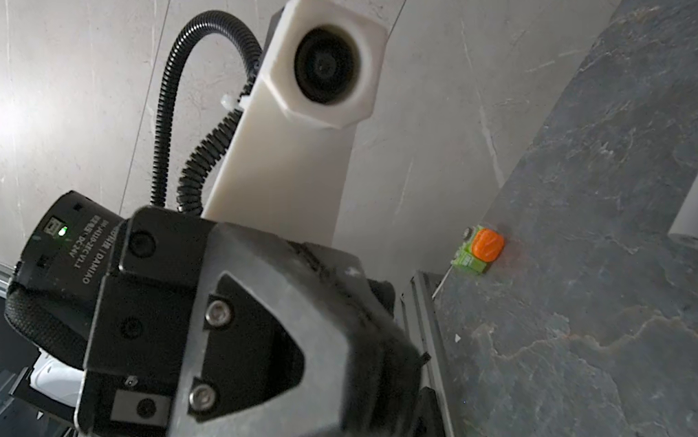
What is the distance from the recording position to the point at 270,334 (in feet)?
0.413

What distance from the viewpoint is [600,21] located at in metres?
0.555

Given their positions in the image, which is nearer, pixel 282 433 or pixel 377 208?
pixel 282 433

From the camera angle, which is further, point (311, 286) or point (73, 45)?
point (73, 45)

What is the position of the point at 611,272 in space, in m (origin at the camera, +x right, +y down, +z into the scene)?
(0.170, 0.035, 0.316)

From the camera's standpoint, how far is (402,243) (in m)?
0.654

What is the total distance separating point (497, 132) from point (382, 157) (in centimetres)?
14.3

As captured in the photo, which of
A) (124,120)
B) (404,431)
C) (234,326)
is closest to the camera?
(404,431)

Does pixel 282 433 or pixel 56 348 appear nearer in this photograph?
pixel 282 433

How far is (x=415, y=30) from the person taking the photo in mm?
560

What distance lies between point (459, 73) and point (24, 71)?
0.539m

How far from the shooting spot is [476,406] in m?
0.386

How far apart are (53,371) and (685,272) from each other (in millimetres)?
401

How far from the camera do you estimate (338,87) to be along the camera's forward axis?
0.153 metres

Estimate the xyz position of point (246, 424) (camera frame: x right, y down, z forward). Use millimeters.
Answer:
(-22, 41, 92)

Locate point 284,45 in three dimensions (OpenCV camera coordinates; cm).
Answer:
(-2.0, -4.8, 14.4)

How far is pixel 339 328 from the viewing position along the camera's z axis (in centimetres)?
7.7

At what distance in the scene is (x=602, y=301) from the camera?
312 millimetres

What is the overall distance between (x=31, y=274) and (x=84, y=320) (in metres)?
0.028

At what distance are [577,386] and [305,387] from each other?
274 millimetres

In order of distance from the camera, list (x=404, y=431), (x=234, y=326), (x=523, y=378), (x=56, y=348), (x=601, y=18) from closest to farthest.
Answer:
1. (x=404, y=431)
2. (x=234, y=326)
3. (x=56, y=348)
4. (x=523, y=378)
5. (x=601, y=18)

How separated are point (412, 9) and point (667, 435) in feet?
1.502

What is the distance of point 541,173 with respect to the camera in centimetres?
46.3
